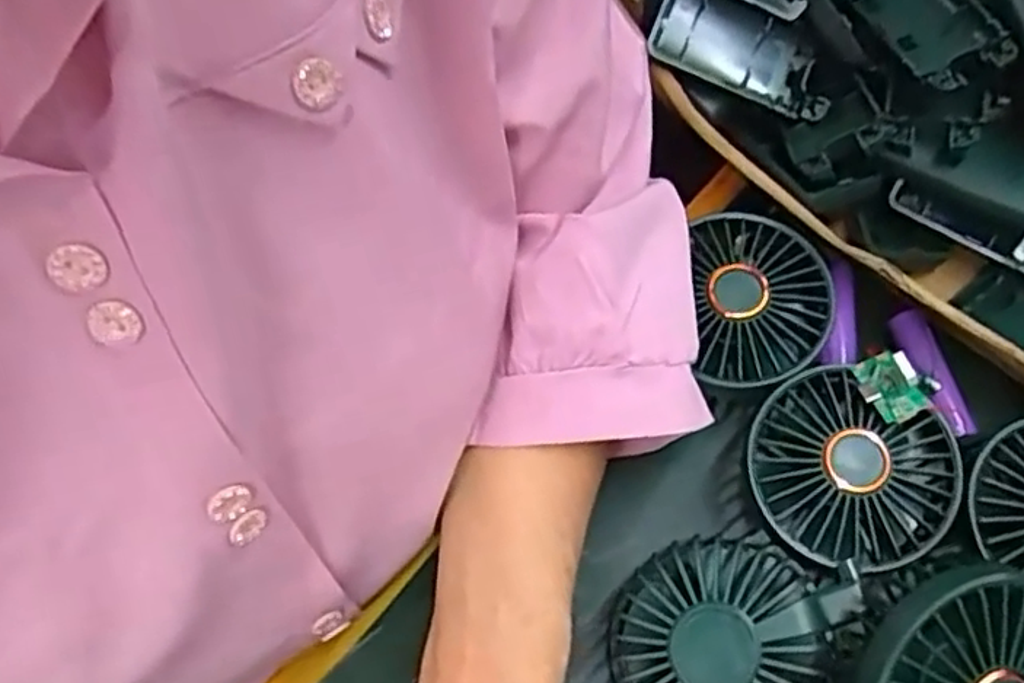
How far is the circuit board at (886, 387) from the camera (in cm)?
35.2
